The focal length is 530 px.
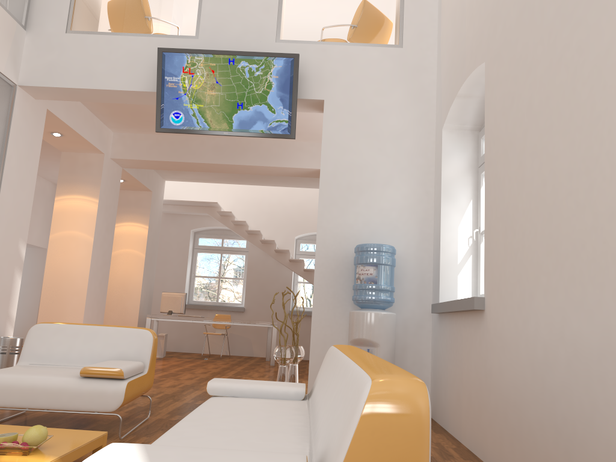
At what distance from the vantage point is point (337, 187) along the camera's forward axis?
205 inches

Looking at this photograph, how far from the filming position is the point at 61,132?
6.84 m

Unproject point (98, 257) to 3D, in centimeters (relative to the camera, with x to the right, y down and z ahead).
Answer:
(-301, 38, 767)

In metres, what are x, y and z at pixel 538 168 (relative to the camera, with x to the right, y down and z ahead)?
(1.15, -0.31, 2.65)

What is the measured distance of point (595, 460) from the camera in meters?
1.97

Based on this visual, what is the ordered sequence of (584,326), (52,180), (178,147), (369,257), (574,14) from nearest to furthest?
1. (584,326)
2. (574,14)
3. (369,257)
4. (178,147)
5. (52,180)

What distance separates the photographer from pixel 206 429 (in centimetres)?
194

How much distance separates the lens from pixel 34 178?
589cm

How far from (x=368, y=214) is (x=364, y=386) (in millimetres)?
3943

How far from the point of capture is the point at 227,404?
2.55 meters

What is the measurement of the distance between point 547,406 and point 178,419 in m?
2.66

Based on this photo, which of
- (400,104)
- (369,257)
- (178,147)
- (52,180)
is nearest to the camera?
(369,257)

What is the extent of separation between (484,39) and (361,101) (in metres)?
1.77

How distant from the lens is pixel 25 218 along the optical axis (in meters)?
5.75

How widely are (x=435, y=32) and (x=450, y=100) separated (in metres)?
1.19

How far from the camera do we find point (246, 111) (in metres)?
5.24

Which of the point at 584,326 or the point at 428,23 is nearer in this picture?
the point at 584,326

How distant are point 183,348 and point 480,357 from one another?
29.0 ft

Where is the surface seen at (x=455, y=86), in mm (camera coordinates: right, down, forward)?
(1255, -1224, 4532)

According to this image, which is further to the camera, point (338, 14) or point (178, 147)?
point (178, 147)

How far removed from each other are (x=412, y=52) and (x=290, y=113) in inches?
56.3

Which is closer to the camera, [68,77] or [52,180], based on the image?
[68,77]

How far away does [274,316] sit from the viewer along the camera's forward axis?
1135cm
